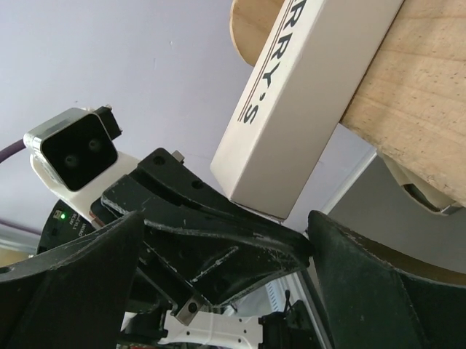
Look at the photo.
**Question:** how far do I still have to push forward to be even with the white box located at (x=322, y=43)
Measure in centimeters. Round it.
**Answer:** Looking down the gripper's axis, the fingertips are behind the white box located at (x=322, y=43) by 4cm.

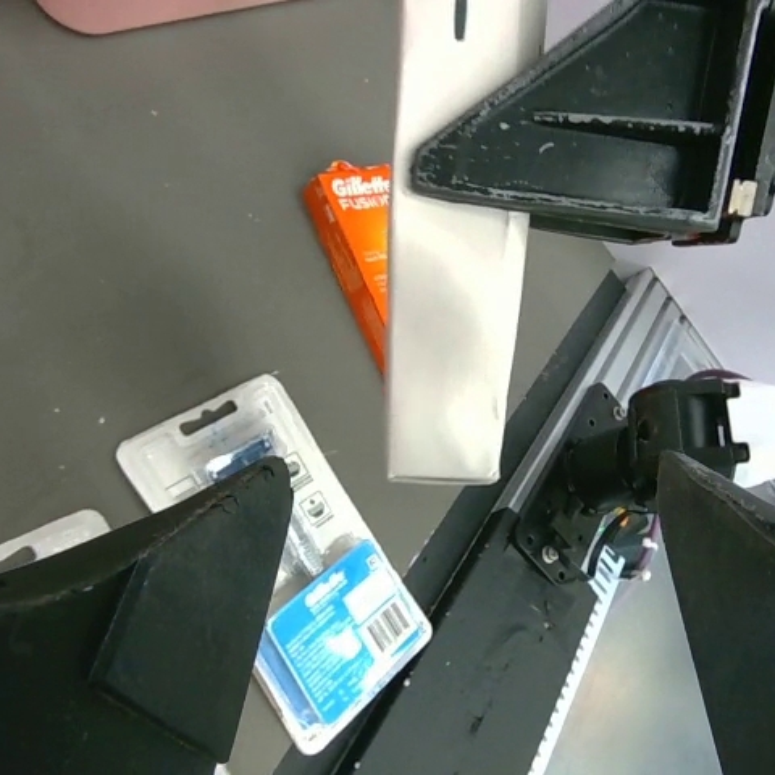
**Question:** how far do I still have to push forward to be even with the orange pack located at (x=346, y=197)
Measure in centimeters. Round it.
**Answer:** Looking down the gripper's axis, the fingertips are behind the orange pack located at (x=346, y=197) by 31cm.

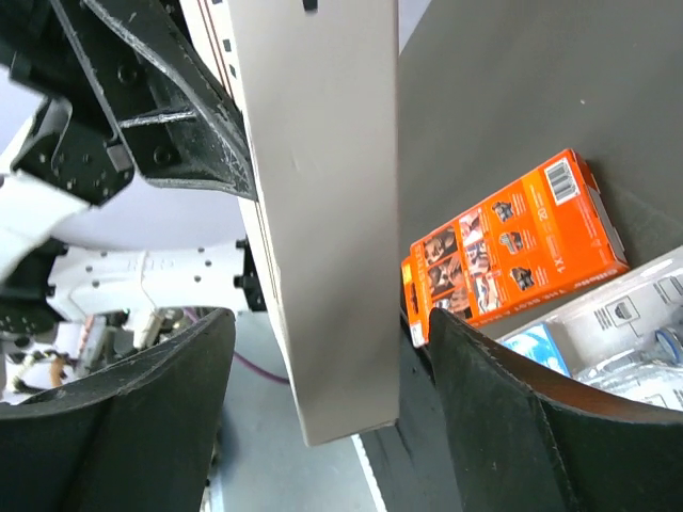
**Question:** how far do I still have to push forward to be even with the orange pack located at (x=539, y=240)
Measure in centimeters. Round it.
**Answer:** Looking down the gripper's axis, the fingertips are behind the orange pack located at (x=539, y=240) by 13cm.

